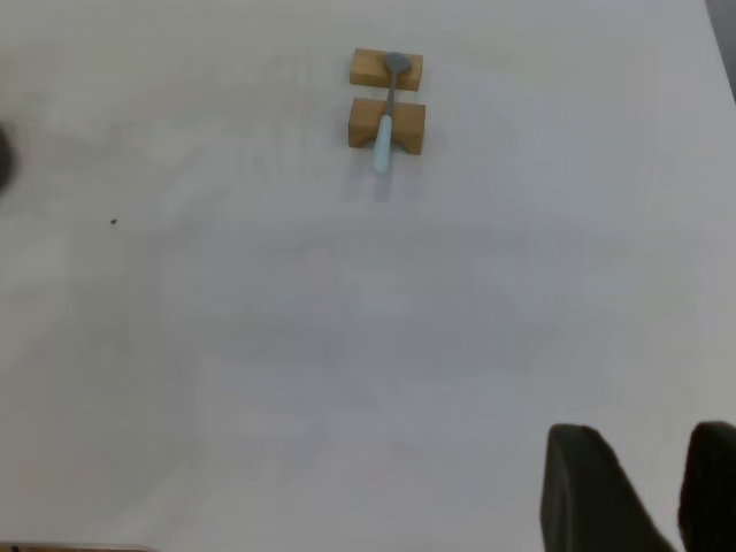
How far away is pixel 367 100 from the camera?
58.1cm

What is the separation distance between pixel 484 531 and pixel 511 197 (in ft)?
0.860

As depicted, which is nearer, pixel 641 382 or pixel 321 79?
pixel 641 382

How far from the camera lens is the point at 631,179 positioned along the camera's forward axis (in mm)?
577

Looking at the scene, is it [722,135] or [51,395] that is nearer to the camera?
[51,395]

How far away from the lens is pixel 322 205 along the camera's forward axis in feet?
1.846

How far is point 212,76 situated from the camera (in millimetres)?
629

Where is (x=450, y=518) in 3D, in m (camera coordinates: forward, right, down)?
(0.447, 0.056, 0.150)

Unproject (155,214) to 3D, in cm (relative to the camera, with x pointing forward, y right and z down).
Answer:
(55.7, -16.4, -5.4)

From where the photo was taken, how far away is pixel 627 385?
491 mm

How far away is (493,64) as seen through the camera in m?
0.639

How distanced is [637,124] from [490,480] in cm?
33.9

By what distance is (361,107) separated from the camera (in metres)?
0.578

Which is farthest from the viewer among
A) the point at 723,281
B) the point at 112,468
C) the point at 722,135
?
the point at 722,135

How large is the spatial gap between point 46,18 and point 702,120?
601 millimetres

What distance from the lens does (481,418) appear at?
1.570 ft

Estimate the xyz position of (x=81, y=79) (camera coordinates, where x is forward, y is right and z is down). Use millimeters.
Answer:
(625, -249, -180)

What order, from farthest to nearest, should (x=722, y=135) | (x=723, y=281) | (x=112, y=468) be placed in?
(x=722, y=135) → (x=723, y=281) → (x=112, y=468)

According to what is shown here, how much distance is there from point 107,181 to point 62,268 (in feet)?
0.277

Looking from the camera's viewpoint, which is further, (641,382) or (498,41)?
(498,41)

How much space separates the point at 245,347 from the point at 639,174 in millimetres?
349

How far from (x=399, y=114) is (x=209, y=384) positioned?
26.6 centimetres

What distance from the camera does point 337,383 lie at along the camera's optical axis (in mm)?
490
